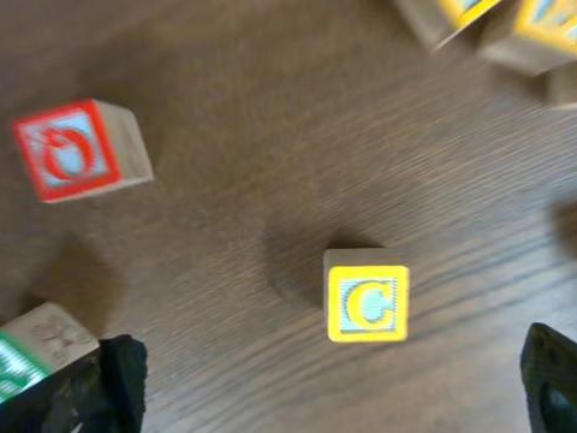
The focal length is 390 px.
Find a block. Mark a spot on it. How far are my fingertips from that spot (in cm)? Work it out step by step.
Where the fingertips would meet: at (317, 355), depth ≈ 9.5 cm
Block: at (82, 144), depth ≈ 13.6 cm
Forward = object depth − fingertip depth = 13.6 − 9.5 = 4.1 cm
Right of the fingertips ≈ -8.3 cm
Down from the fingertips ≈ -5.9 cm
Total distance = √(forward² + right² + down²) = √(4.1² + (-8.3)² + (-5.9)²) = 11.0 cm
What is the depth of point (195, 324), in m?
0.178
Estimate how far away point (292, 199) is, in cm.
17.2
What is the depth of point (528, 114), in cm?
17.1
